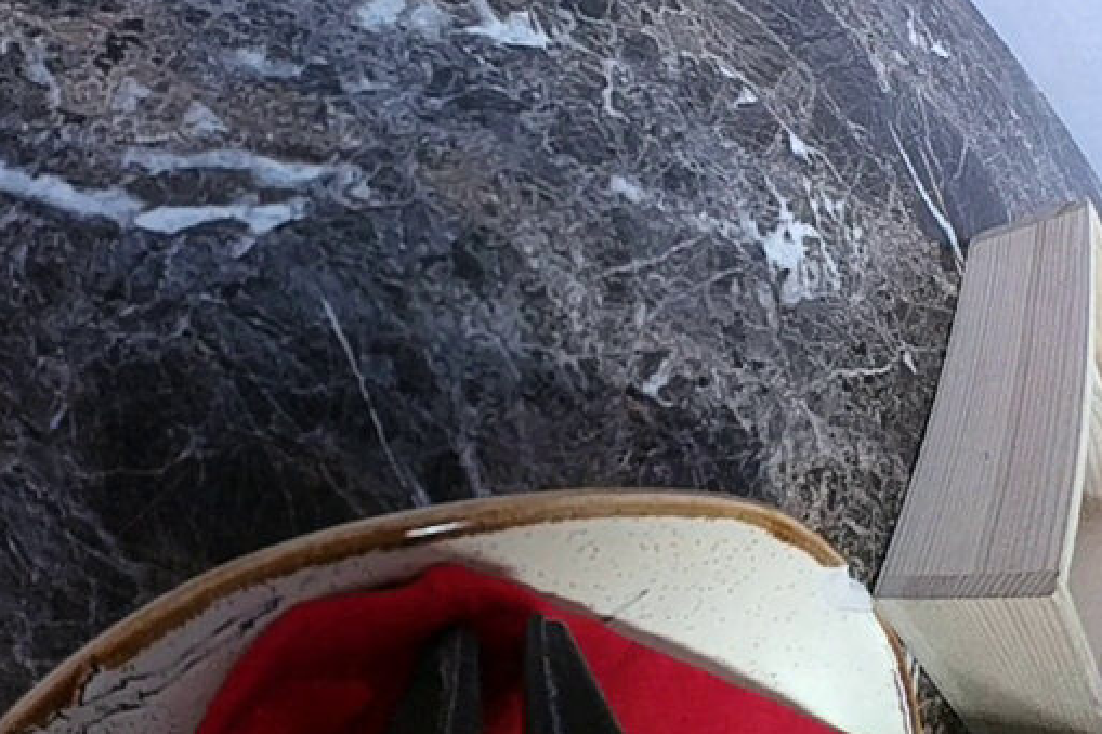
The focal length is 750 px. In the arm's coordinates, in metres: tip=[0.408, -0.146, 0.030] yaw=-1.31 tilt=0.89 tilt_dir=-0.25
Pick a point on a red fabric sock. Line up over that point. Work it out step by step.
Red fabric sock: pixel (306, 704)
Spot straight below the gripper: (491, 644)
Error right in the image: about -0.026 m
Error up in the image: about -0.008 m
Image right, in the arm's axes = (cos(yaw), sin(yaw)) = (cos(-1.31), sin(-1.31)) = (0.258, -0.966)
Image up, in the arm's axes = (-sin(yaw), cos(yaw)) = (0.966, 0.258)
Move = error right * image right + error up * image up = -0.026 * (0.258, -0.966) + (-0.008) * (0.966, 0.258) = (-0.014, 0.023) m
New position = tip + move = (0.408, -0.146) + (-0.014, 0.023) = (0.394, -0.123) m
Distance to move = sqrt((-0.014)^2 + 0.023^2) = 0.027 m
Already lined up (within 0.02 m)? 0.027 >= 0.02, so no
